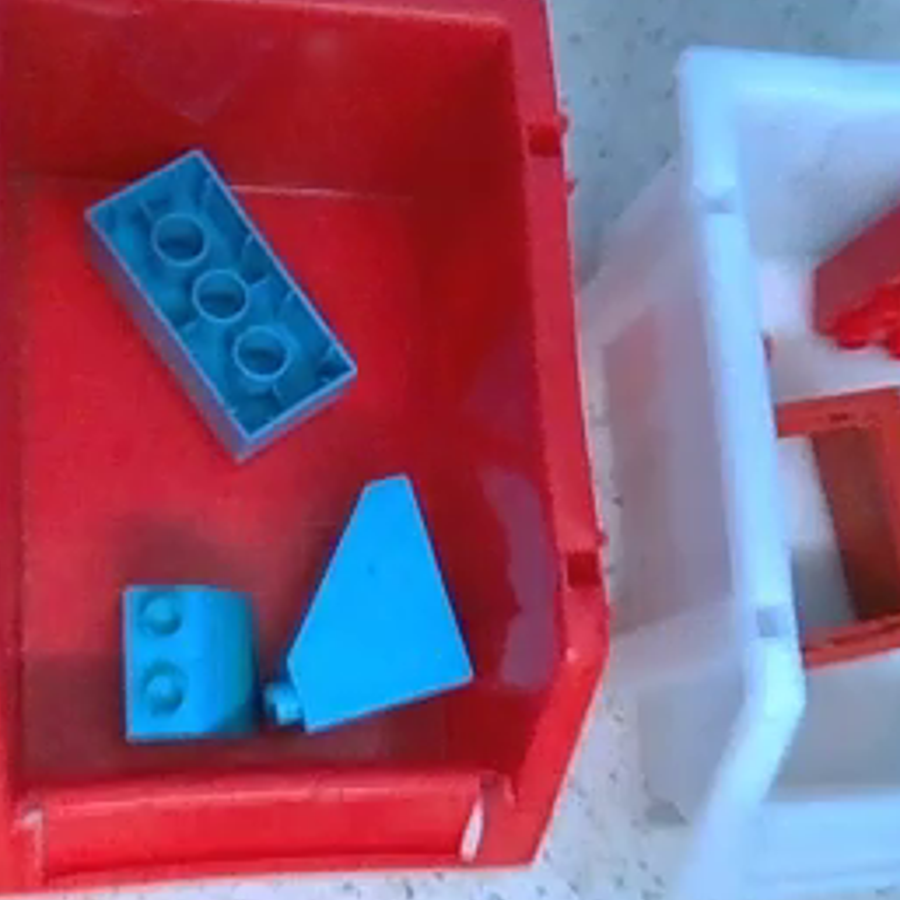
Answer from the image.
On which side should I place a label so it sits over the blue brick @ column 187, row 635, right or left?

left

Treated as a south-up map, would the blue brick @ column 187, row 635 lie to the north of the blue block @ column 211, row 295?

yes

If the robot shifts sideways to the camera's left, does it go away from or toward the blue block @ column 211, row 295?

toward

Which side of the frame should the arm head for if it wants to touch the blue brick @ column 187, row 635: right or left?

left

